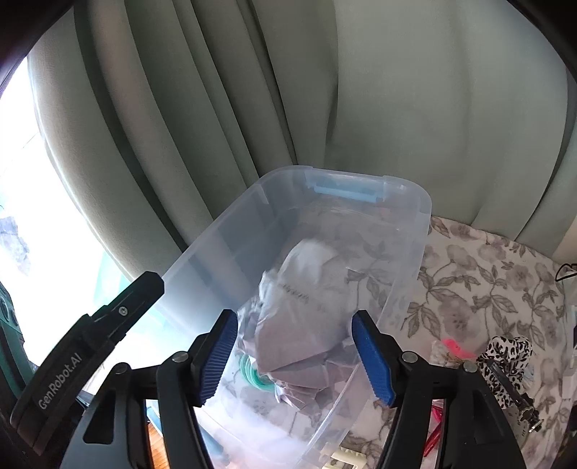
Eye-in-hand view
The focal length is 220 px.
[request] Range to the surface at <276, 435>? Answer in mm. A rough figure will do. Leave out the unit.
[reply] 207
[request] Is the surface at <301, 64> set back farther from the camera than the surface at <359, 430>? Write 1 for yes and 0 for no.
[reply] 1
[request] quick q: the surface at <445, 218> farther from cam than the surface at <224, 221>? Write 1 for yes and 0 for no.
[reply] 1
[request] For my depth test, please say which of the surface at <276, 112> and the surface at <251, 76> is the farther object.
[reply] surface at <276, 112>
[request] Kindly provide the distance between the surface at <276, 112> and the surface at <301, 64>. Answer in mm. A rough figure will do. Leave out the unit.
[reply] 103
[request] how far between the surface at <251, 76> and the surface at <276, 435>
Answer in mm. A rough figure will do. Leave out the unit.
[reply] 512
